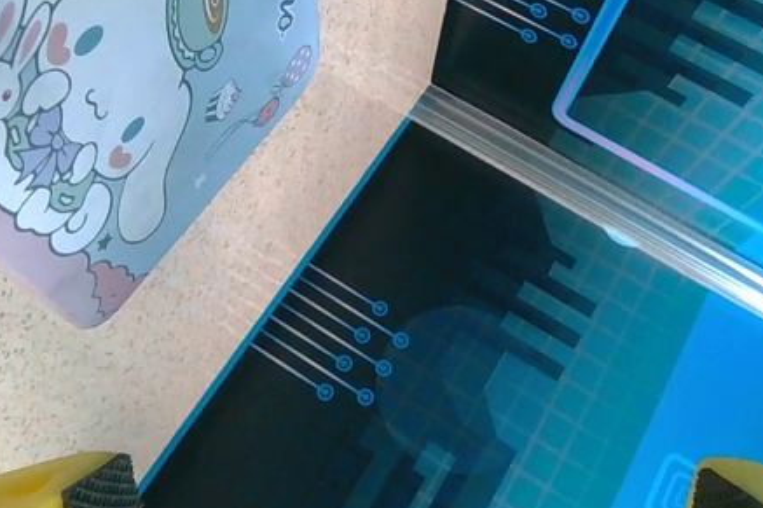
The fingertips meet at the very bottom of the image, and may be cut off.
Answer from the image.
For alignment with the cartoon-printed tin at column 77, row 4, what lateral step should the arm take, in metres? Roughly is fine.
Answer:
Left 0.07 m
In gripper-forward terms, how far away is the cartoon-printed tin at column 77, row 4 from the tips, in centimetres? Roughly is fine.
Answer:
7 cm
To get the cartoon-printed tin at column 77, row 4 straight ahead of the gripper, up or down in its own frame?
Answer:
Up
